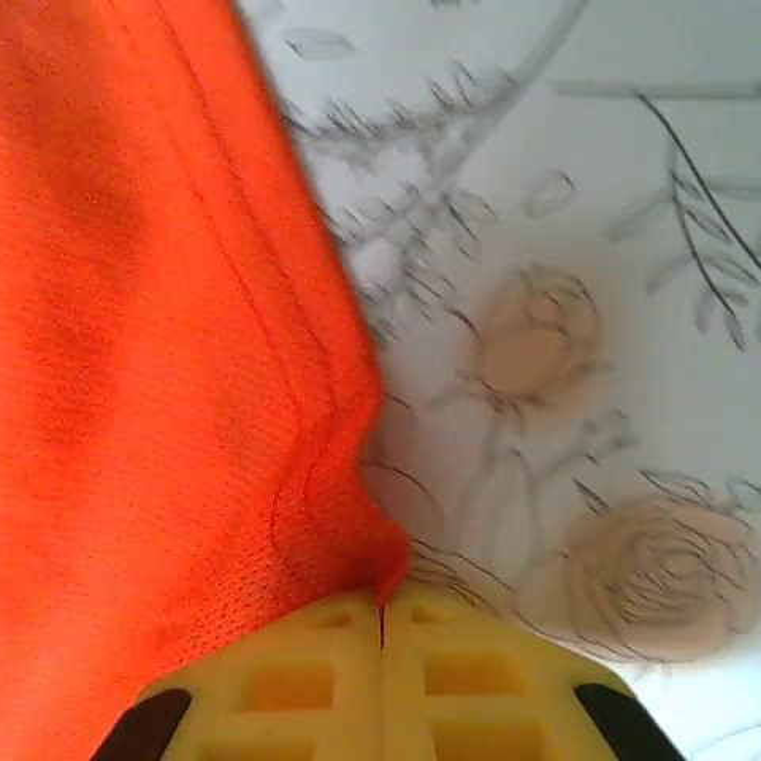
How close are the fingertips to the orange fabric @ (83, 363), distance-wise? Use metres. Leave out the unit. 0.062
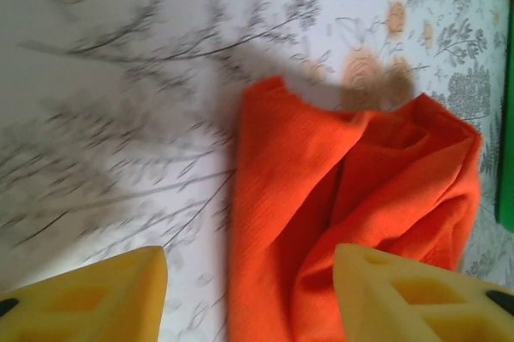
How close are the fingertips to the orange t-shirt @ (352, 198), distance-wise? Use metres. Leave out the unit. 0.079
